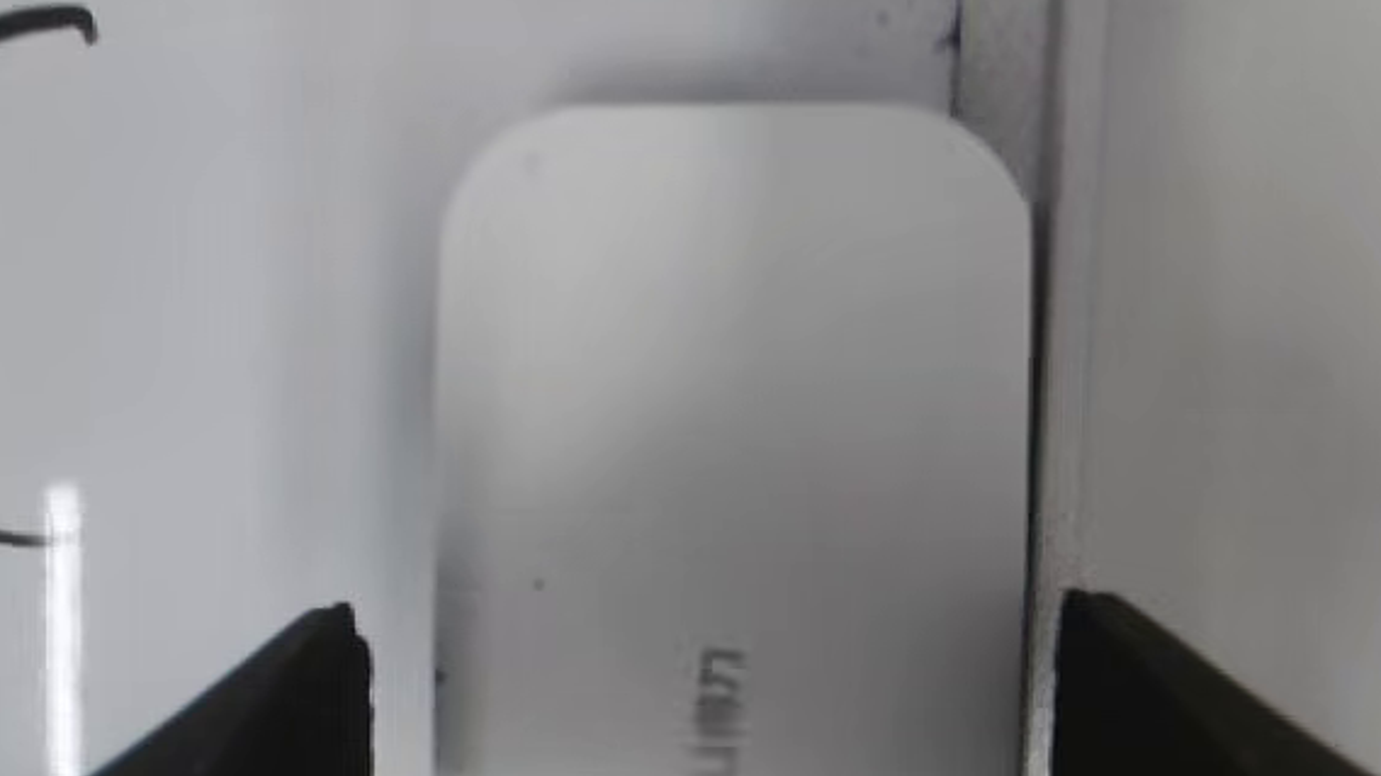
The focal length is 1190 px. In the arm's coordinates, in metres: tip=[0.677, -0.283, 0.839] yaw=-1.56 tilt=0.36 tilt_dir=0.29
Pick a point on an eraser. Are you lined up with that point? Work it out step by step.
Eraser: pixel (725, 499)
Going straight down, the gripper lands at: (731, 597)
Gap right in the picture ~ 0.002 m
Gap up in the picture ~ 0.018 m
Picture right, in the arm's axes = (cos(yaw), sin(yaw)) = (cos(-1.56), sin(-1.56)) = (0.011, -1.000)
Picture up, in the arm's axes = (-sin(yaw), cos(yaw)) = (1.000, 0.011)
Move = gap right * picture right + gap up * picture up = 0.002 * (0.011, -1.000) + 0.018 * (1.000, 0.011) = (0.018, -0.002) m
New position = tip + move = (0.677, -0.283) + (0.018, -0.002) = (0.695, -0.285) m
Distance to move = sqrt(0.018**2 + (-0.002)**2) = 0.018 m
Lined up (within 0.02 m)? 0.018 < 0.02, so yes
